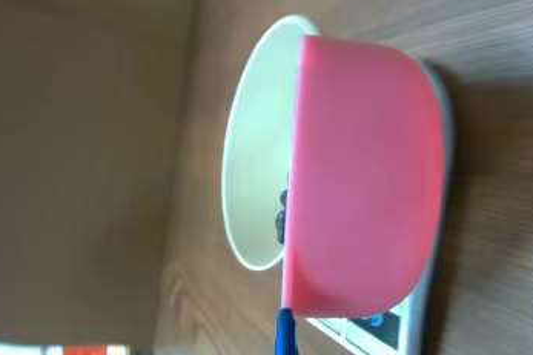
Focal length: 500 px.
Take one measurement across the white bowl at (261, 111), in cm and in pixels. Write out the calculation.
Real span: about 16.7 cm
Edges: (243, 265), (281, 19)
Span in the image = sqrt((281 - 243)^2 + (265 - 19)^2) = 249 px
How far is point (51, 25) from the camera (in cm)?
93.8
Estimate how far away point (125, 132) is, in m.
1.015
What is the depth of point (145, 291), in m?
1.080
